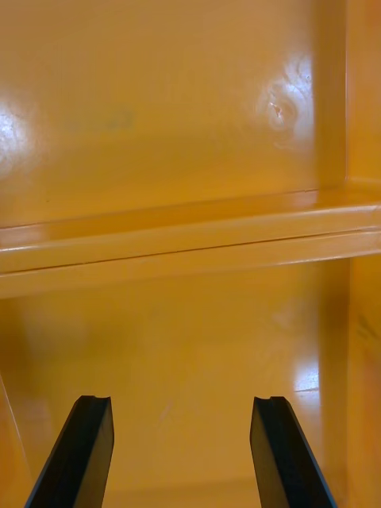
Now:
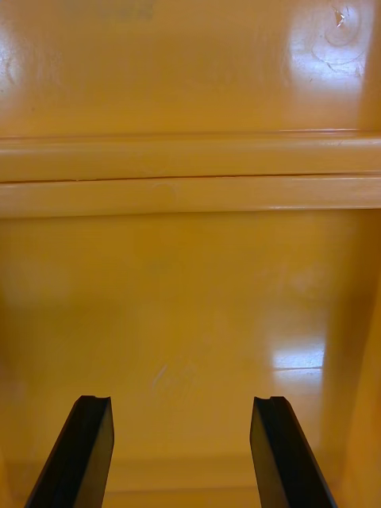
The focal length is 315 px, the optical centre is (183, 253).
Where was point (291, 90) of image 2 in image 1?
[249, 167]
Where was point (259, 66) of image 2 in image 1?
[221, 153]
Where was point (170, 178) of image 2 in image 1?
[154, 259]
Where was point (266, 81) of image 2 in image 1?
[228, 163]
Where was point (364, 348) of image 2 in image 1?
[348, 370]
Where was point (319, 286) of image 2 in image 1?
[297, 319]
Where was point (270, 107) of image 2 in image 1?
[234, 182]
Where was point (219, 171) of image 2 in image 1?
[190, 250]
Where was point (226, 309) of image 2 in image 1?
[220, 345]
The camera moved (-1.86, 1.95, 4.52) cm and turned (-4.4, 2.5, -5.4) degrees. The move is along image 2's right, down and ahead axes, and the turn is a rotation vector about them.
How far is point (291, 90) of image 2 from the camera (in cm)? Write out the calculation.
In image 1: (249, 167)
Lens distortion: small
With the camera's turn undone = (249, 167) rotated by (4.4, -2.5, 5.4) degrees = (245, 147)
Shift in y = 147 - 90 = 57 px
Pixels from centre = 147 - 253 = -106 px
Depth = (focal length · move down - pixels from centre · move ahead) / shift = (315 · 1.95 - (-106) · 4.52) / 57 = (614.25 - (-479.12)) / 57 = 1093.37 / 57 = 19.2 cm
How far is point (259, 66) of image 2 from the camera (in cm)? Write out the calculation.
In image 1: (221, 153)
Lens distortion: small
With the camera's turn undone = (221, 153) rotated by (4.4, -2.5, 5.4) degrees = (219, 130)
Shift in y = 130 - 66 = 64 px
Pixels from centre = 130 - 253 = -123 px
Depth = (focal length · move down - pixels from centre · move ahead) / shift = (315 · 1.95 - (-123) · 4.52) / 64 = (614.25 - (-555.96)) / 64 = 1170.21 / 64 = 18.3 cm
